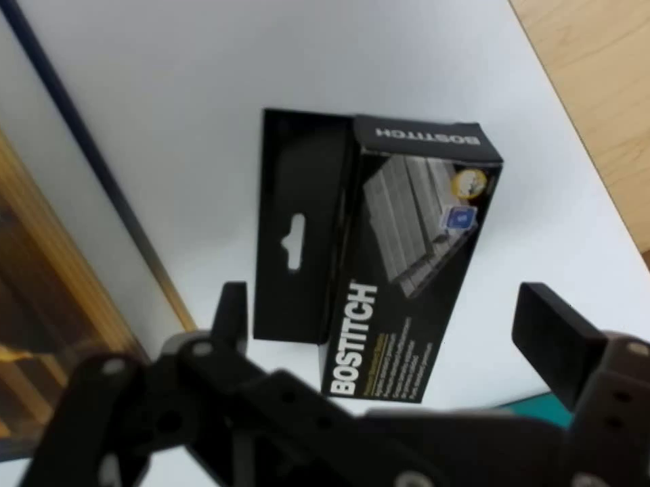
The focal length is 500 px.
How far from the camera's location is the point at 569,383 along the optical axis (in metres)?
0.135

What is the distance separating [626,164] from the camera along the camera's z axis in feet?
1.124

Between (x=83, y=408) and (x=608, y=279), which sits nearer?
(x=83, y=408)

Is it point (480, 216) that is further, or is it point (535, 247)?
point (535, 247)

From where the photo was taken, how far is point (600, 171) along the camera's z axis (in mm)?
344

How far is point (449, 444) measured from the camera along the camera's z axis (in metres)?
0.090

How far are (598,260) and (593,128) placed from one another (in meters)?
0.163

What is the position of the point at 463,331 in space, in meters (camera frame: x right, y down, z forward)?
(0.060, 0.038, 0.221)

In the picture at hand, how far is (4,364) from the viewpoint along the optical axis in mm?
173

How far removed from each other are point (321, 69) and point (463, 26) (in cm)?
4.4

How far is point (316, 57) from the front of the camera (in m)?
0.156

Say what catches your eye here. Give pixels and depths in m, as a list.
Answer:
- black box (393,264): 0.169 m

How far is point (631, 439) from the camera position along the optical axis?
8.4cm

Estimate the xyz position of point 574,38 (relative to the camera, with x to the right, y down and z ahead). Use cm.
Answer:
(14.3, -11.8, 29.9)

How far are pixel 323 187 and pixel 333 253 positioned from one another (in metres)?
0.025

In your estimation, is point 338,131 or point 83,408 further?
point 338,131

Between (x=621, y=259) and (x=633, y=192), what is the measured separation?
0.601 feet

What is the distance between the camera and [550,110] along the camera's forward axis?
0.168 metres
